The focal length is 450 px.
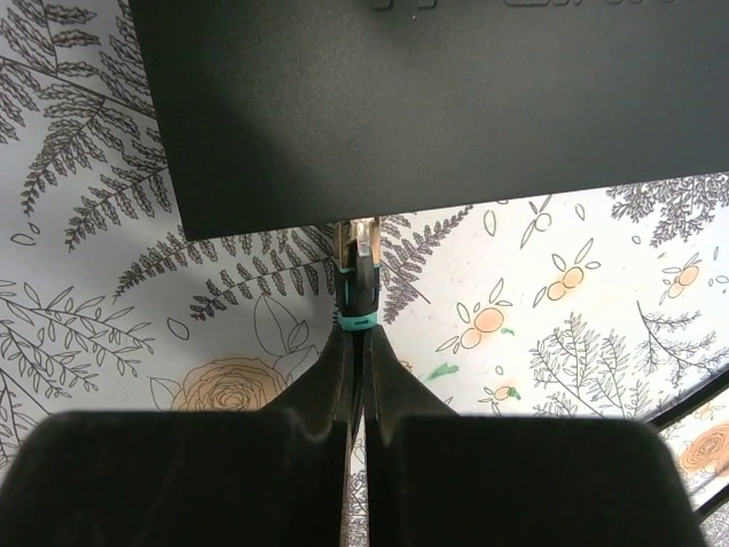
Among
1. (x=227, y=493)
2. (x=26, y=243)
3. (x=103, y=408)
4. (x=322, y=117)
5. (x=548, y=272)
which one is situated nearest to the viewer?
(x=227, y=493)

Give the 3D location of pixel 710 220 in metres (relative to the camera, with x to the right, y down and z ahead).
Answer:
(0.138, -0.021, 0.178)

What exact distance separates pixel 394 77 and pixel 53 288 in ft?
0.347

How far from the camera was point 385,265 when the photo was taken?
147mm

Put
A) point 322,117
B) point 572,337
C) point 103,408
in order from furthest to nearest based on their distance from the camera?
point 572,337 → point 103,408 → point 322,117

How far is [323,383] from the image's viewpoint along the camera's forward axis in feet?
0.306

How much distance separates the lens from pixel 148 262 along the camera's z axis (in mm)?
126

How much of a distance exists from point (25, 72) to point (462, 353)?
0.157 m

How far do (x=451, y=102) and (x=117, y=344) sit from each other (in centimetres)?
11.7

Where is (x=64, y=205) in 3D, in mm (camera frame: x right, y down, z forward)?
(-76, -17, 113)

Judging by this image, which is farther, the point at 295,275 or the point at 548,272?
the point at 548,272

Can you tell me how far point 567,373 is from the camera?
200 millimetres

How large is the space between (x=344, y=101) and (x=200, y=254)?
6.3 centimetres

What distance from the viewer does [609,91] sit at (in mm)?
109

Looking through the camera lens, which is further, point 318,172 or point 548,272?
point 548,272

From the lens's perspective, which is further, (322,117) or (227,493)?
(322,117)

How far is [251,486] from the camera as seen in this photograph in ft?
0.102

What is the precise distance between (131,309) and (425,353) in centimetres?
10.2

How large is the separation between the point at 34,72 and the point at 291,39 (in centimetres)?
6.0

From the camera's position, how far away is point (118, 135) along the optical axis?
0.358 ft

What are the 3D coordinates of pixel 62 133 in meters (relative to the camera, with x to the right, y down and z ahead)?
(-0.071, -0.033, 0.106)

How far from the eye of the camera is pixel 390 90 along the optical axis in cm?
9.5

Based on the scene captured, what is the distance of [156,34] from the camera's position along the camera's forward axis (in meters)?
0.083
